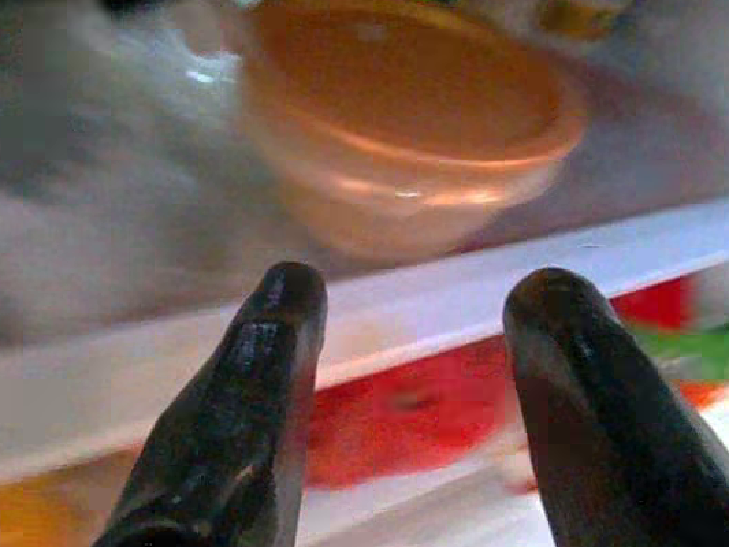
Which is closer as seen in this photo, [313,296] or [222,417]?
[222,417]

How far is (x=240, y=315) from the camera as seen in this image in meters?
0.083

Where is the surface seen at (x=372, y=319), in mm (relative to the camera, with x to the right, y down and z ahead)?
(3, 14, 177)

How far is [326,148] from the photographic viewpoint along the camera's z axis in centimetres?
15.2

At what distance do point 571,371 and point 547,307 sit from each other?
0.017m

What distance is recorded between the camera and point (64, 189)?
0.205 meters

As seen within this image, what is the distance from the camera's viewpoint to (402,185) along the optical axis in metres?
0.161

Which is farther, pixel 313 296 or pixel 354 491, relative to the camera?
pixel 354 491

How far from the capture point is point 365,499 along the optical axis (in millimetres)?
364

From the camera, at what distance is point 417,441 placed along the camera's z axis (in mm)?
340

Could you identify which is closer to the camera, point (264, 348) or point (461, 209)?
point (264, 348)

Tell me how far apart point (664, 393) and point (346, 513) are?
328 mm

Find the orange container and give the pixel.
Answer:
[401, 104]

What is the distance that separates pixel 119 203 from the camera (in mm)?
206

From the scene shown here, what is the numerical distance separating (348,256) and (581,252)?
0.100 meters

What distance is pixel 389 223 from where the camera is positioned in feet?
0.573

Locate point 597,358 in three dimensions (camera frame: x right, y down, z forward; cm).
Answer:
(3.0, 1.1, 7.1)
